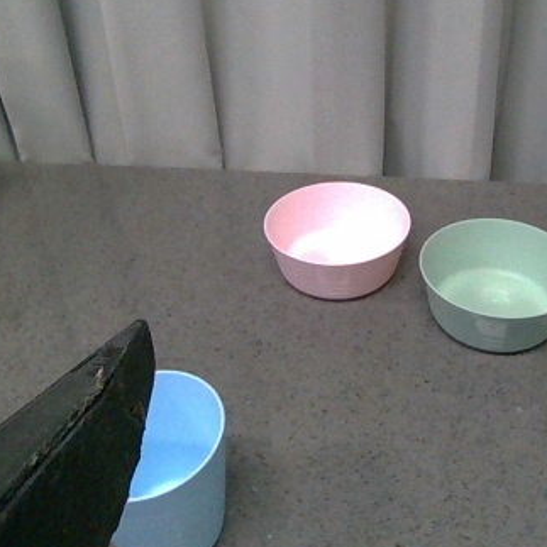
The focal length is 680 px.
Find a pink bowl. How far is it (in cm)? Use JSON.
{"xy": [336, 234], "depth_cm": 60.7}
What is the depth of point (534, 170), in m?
0.728
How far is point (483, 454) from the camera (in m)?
0.411
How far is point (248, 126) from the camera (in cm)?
70.6
